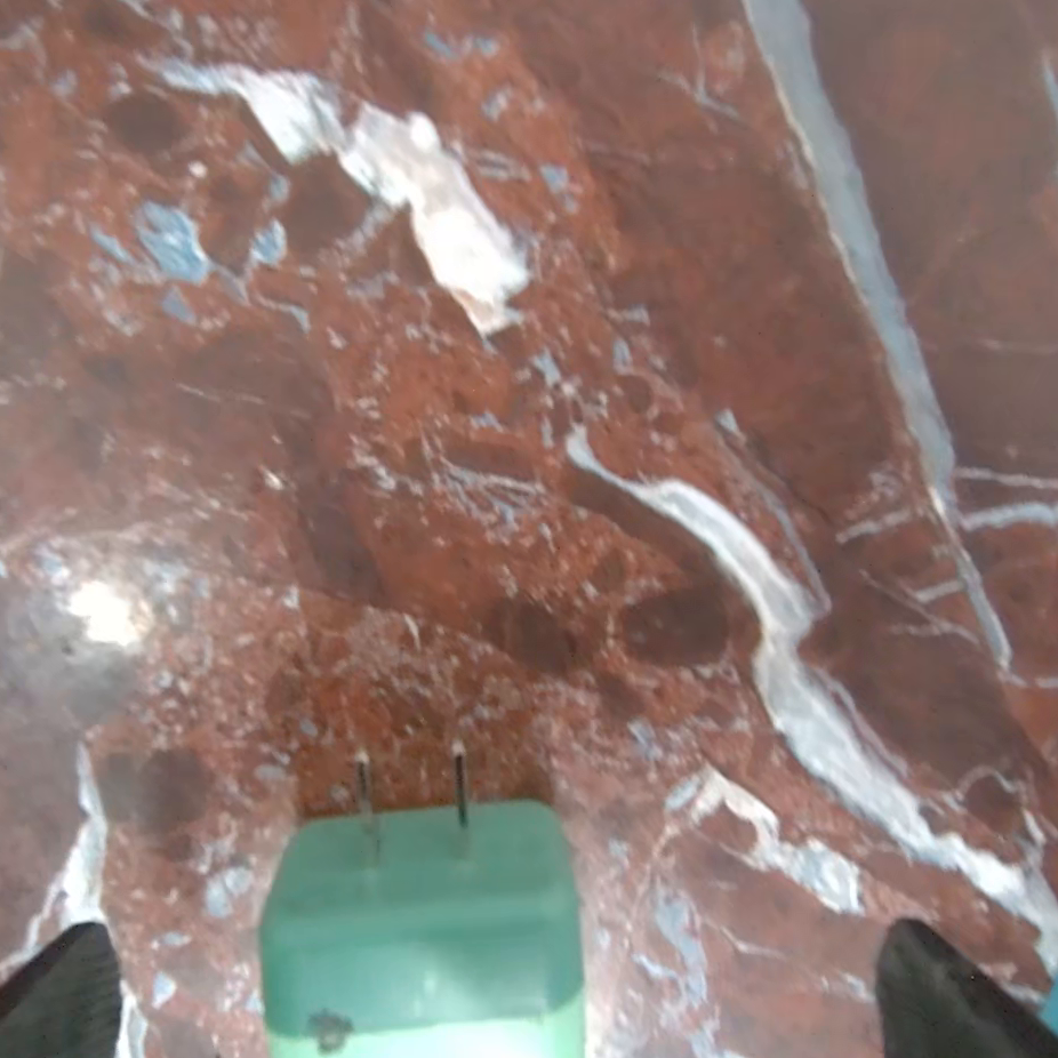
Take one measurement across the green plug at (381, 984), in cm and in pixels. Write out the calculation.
Actual span ≈ 4.2 cm
Endpoints: (262, 986), (584, 981)
Span in the image = √((584 - 262)² + (986 - 981)²) = 322 px
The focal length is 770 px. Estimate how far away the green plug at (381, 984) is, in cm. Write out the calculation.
Depth = focal length · actual span / span in the image = 770 · 4.2 / 322 = 10.0 cm
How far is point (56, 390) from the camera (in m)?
0.109
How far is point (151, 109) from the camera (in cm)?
10.4
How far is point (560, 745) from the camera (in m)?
0.120
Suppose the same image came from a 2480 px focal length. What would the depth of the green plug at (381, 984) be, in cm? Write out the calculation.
Depth = focal length · actual span / span in the image = 2480 · 4.2 / 322 = 32.3 cm
